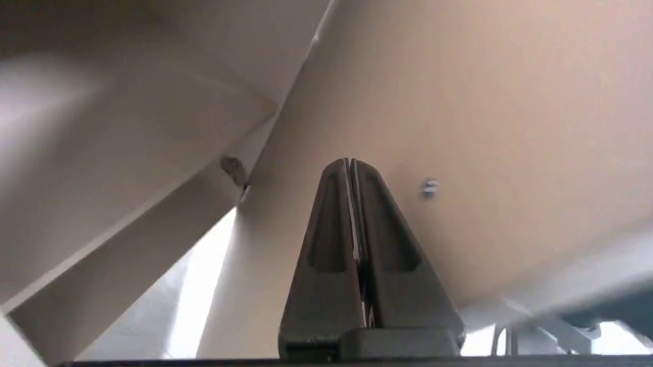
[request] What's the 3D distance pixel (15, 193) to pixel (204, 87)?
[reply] about 25.1 cm
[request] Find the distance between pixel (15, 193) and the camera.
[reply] about 28.3 cm
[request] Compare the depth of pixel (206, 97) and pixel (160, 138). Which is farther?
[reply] pixel (206, 97)
